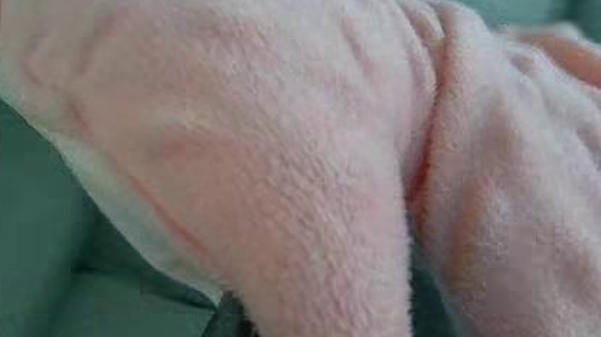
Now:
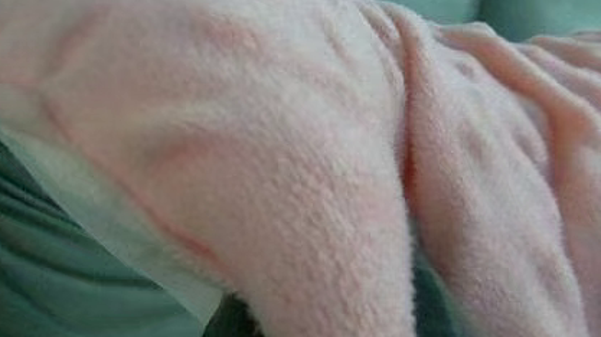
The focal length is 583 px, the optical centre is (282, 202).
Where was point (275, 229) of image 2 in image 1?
moved
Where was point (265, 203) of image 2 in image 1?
moved
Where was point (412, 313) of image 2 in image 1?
on the gripper
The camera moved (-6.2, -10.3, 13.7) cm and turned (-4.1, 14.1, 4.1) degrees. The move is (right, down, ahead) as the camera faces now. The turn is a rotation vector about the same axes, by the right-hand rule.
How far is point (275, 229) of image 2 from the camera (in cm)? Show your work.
Match in image 1: it moved, so can't triangulate
Estimated depth: about 6.0 cm
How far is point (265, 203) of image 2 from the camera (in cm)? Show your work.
Match in image 1: it moved, so can't triangulate
Estimated depth: about 6.1 cm
